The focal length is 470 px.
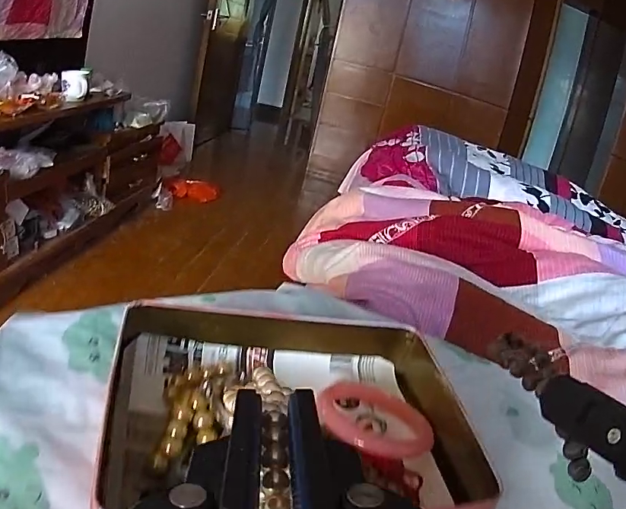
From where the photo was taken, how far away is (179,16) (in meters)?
2.491

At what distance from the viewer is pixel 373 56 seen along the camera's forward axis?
2.806m

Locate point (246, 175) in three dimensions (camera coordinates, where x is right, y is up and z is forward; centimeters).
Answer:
(-40.5, 48.7, 282.7)

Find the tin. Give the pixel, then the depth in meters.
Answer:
[424, 376], 0.300 meters

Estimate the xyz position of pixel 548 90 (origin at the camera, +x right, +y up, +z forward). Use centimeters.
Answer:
(191.1, 133.0, 325.9)

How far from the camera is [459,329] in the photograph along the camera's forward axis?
52.9 centimetres

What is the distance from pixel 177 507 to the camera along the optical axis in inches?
2.67

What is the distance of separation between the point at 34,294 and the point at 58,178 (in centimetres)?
37.4

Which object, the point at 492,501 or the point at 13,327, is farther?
the point at 13,327

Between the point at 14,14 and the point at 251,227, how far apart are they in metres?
1.358

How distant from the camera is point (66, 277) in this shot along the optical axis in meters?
1.367

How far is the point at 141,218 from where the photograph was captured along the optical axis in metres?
1.909

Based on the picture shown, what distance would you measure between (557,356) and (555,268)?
0.825ft

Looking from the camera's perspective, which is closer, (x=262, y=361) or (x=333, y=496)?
(x=333, y=496)

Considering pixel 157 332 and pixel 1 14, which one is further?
pixel 1 14

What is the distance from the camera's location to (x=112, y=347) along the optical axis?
11.21 inches

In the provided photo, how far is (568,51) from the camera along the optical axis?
10.202 feet

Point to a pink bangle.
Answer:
(376, 424)

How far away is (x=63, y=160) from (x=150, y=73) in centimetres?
129.5
